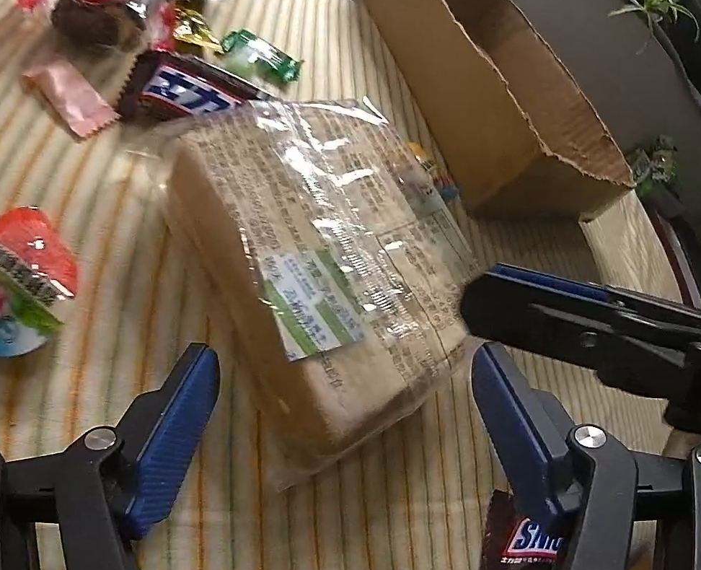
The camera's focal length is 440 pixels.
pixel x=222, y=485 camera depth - 11.6 cm
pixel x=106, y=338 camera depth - 11.5 cm
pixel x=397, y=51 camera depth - 28.4 cm
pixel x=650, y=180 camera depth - 79.4 cm
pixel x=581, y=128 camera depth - 33.3 cm
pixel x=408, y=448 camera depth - 15.7 cm
